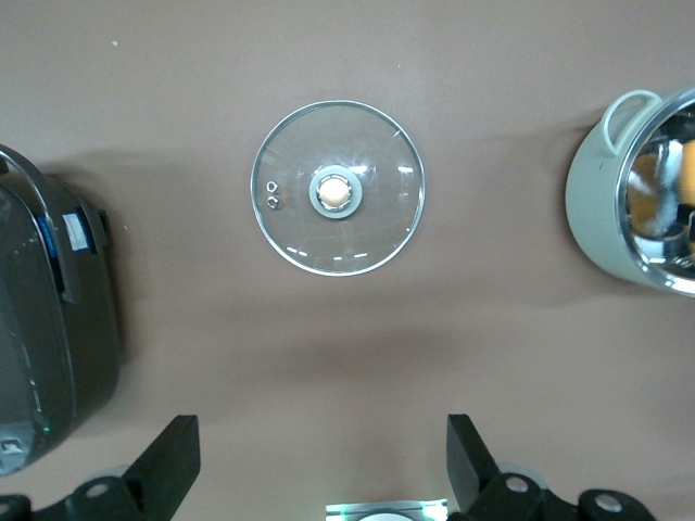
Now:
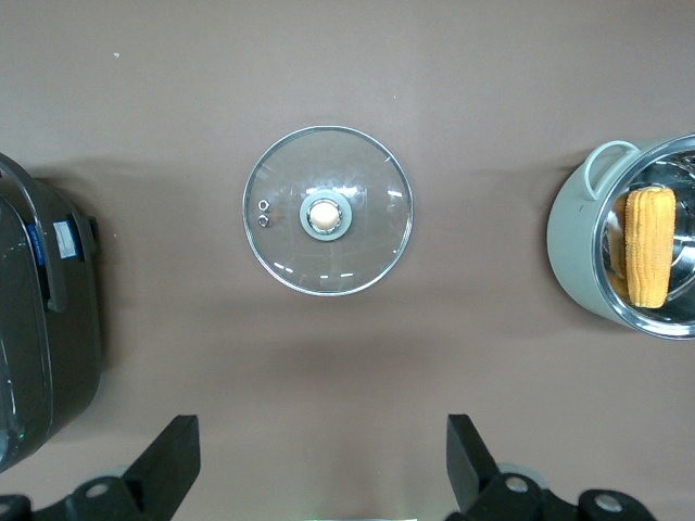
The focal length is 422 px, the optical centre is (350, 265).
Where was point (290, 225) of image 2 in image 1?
[300, 205]
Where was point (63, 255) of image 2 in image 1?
[75, 247]
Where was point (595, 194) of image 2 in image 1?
[616, 149]
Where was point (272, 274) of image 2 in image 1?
[284, 257]
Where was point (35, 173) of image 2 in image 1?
[44, 169]
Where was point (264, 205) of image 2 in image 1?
[272, 187]
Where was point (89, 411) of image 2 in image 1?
[112, 405]
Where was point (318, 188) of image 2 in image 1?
[326, 165]
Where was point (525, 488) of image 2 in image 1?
on the gripper
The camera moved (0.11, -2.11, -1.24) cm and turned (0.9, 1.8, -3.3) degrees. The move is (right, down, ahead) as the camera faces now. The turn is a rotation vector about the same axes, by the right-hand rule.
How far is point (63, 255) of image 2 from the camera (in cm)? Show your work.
Same point in image 1: (75, 247)
Lens distortion: small
Corrected for the turn = (75, 247) rotated by (-0.9, -1.8, 3.3) degrees = (57, 237)
Shift in y = 237 - 255 = -18 px
Pixels from centre = 237 - 265 = -28 px
Depth = (focal length × move down - pixels from centre × move ahead) / shift = (422 × (-2.11) - (-28) × (-1.24)) / (-18) = (-890.42 - 34.72) / (-18) = -925.14 / (-18) = 51.4 cm
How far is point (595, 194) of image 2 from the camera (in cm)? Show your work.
Same point in image 1: (616, 149)
Lens distortion: small
Corrected for the turn = (616, 149) rotated by (-0.9, -1.8, 3.3) degrees = (603, 173)
Shift in y = 173 - 194 = -21 px
Pixels from centre = 173 - 265 = -92 px
Depth = (focal length × move down - pixels from centre × move ahead) / shift = (422 × (-2.11) - (-92) × (-1.24)) / (-21) = (-890.42 - 114.08) / (-21) = -1004.5 / (-21) = 47.8 cm
